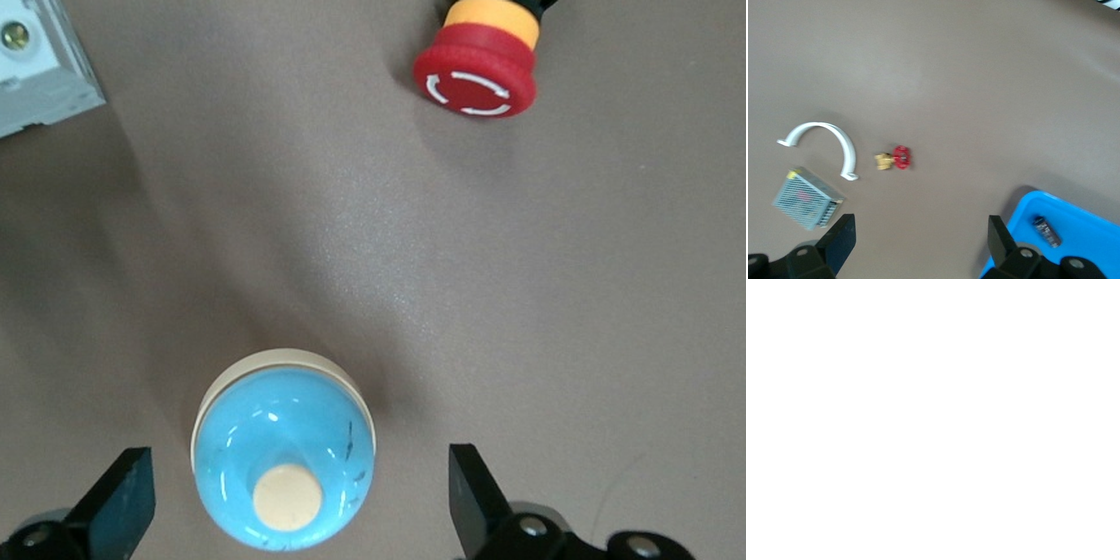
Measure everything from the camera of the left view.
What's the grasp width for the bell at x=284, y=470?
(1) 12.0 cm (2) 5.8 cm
2
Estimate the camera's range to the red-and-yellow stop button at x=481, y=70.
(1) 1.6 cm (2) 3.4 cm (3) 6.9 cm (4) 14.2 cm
4
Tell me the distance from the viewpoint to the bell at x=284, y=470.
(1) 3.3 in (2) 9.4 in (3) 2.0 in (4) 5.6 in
4
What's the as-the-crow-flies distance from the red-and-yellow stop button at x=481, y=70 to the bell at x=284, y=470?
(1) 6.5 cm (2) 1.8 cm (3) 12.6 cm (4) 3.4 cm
3
